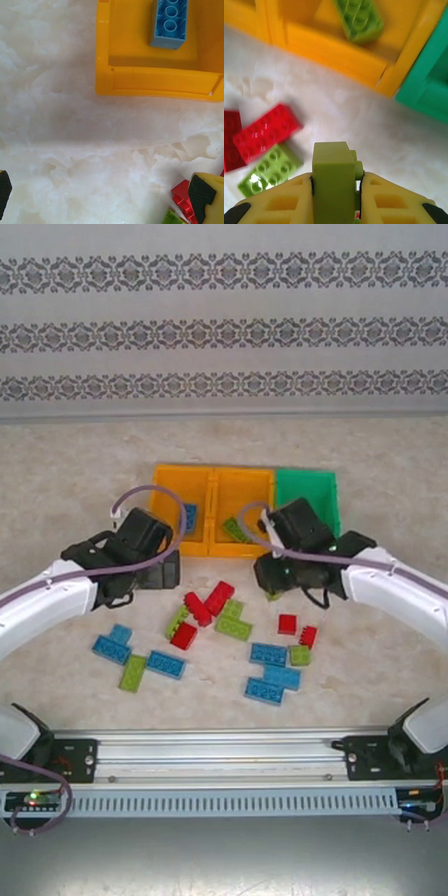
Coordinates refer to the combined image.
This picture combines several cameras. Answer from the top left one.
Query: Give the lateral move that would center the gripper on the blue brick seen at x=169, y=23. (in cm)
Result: Right: 7.2 cm.
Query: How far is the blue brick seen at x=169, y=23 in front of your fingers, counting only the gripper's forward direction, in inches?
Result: 5.5 in.
